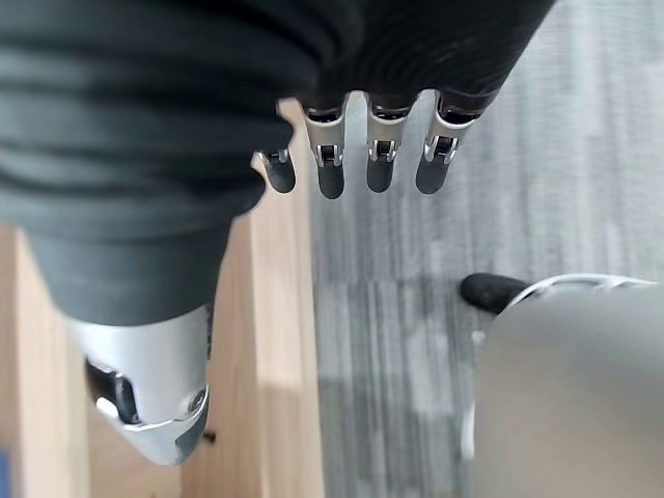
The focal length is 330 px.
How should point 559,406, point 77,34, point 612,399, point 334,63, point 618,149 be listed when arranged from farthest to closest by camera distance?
point 618,149 → point 559,406 → point 612,399 → point 334,63 → point 77,34

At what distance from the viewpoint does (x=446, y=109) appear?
11.1 cm

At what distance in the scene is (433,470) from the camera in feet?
1.93

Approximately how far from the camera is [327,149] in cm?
15.0

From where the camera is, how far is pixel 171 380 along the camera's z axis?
0.305ft

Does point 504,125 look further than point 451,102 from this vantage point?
Yes

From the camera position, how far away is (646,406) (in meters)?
0.12

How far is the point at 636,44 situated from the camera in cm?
50.1

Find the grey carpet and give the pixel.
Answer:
[518,208]

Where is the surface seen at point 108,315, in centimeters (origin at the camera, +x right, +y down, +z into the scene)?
(-4.5, 1.2, 7.0)

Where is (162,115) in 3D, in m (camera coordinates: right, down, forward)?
(-0.023, -0.022, 0.049)

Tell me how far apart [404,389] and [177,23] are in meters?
0.66

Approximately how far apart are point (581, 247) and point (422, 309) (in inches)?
10.44

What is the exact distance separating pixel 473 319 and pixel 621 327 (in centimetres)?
44.6

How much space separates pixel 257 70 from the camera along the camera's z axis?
5.4 cm

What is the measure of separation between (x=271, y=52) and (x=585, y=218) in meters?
0.64

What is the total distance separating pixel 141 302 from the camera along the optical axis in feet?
0.23

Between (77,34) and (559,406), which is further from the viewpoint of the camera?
(559,406)
